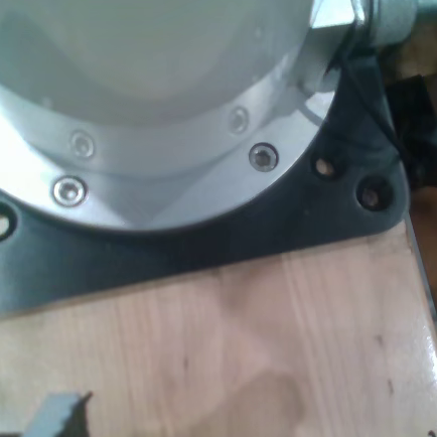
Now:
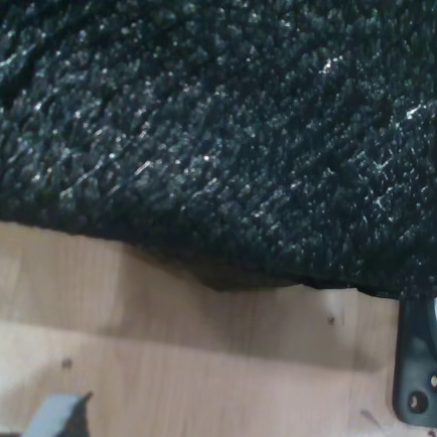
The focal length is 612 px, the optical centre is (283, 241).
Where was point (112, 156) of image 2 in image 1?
out of view
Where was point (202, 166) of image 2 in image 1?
out of view
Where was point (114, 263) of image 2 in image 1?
out of view
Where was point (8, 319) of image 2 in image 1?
out of view
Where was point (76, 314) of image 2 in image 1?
out of view
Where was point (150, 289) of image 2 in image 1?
out of view
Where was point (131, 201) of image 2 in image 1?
out of view
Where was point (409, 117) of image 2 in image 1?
out of view
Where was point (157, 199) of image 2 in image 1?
out of view
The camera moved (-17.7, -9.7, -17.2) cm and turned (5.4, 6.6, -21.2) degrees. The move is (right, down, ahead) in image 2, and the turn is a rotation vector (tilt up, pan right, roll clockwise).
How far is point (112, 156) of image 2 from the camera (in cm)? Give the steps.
In image 1: out of view, so can't triangulate
Depth by eye ≈ 20.0 cm
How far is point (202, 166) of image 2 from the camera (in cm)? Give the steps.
In image 1: out of view, so can't triangulate
Depth by eye ≈ 20.8 cm
